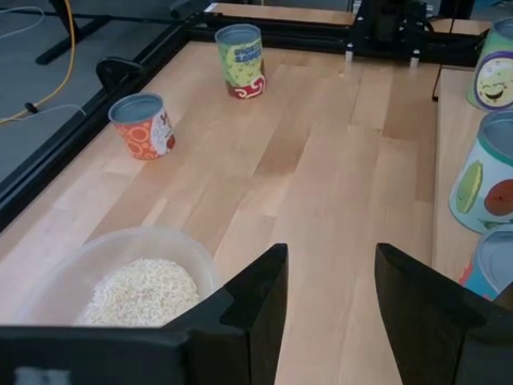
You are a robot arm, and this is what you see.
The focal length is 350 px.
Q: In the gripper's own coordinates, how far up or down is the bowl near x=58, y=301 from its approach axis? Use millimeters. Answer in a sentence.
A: The TCP, moving up or down in the gripper frame to center on the bowl near x=58, y=301, needs to go 123 millimeters down.
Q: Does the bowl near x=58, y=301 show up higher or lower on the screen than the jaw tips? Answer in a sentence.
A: In the image, the bowl near x=58, y=301 appears lower than the jaw tips.
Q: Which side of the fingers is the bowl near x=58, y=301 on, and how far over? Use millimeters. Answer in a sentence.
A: Taken left-right from the claw, the bowl near x=58, y=301 is located 209 millimeters left.
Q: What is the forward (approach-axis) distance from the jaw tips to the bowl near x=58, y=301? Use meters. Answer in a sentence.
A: Along the gripper's pointing direction, the bowl near x=58, y=301 lies ahead of the fingertips by 0.139 meters.
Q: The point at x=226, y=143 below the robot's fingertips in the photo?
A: No.
